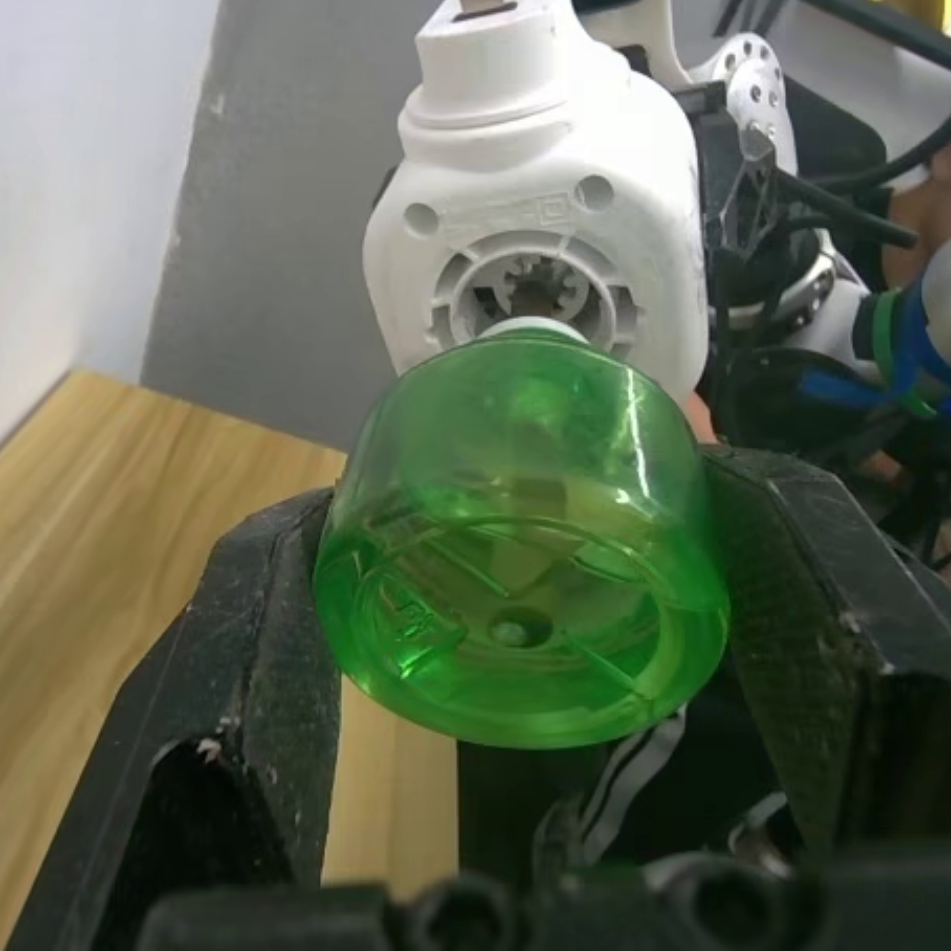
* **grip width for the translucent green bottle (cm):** 4
